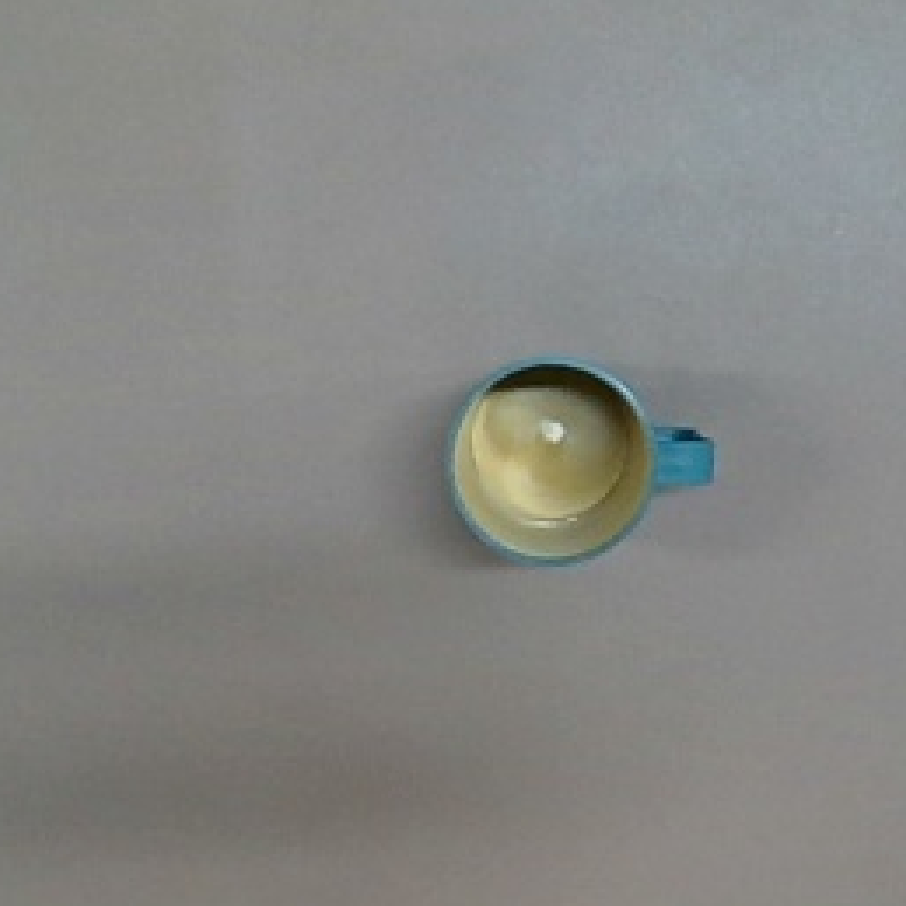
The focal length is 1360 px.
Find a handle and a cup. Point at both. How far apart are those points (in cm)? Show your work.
Handle: at (680, 453), depth ~ 59.1 cm
Cup: at (557, 456), depth ~ 61.7 cm
Difference in the image plane ~ 5.3 cm
Depth difference = 61.7 - 59.1 = 2.6 cm
Total distance = sqrt(difference in the image plane**2 + depth difference**2) = sqrt(5.3**2 + 2.6**2) = 5.9 cm
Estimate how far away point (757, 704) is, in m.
0.643
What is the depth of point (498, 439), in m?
0.616
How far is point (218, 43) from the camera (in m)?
0.584
